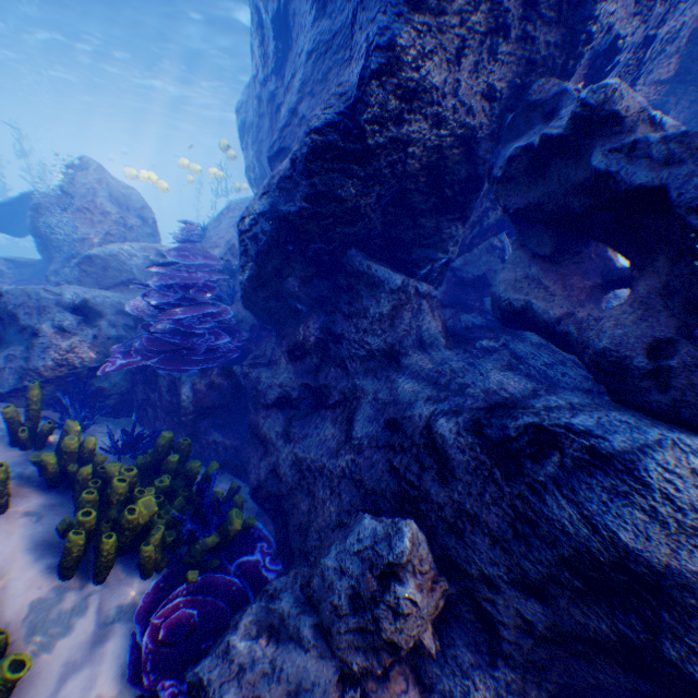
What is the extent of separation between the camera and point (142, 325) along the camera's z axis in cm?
506

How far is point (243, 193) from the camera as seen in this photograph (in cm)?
4319

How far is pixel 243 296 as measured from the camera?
459 centimetres

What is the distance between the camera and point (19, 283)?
8.53 metres

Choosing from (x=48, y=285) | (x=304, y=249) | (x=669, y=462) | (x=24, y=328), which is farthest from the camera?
(x=48, y=285)

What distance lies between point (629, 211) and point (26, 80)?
42972 millimetres

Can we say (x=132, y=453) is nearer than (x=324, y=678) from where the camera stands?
No

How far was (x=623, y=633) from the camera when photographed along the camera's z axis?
2.15m

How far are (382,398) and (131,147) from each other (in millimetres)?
69670

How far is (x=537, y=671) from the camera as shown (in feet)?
8.15

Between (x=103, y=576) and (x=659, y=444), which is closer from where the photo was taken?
(x=659, y=444)

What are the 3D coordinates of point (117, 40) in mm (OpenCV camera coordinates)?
(-12970, -17242, 19531)

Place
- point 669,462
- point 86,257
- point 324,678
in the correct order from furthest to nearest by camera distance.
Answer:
1. point 86,257
2. point 324,678
3. point 669,462

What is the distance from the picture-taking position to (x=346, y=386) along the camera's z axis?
13.5 feet

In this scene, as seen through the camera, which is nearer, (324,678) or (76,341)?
(324,678)

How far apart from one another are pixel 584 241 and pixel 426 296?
1.64m

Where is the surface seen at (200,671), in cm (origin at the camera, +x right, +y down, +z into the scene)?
(-99, 214, 232)

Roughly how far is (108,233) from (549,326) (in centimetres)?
1009

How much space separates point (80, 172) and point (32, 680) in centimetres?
1045

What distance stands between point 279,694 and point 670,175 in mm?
4098

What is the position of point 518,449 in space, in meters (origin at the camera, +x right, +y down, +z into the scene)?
(1.27, 0.76, 2.62)

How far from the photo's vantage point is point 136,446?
14.6 ft

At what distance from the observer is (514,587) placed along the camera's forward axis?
97.3 inches
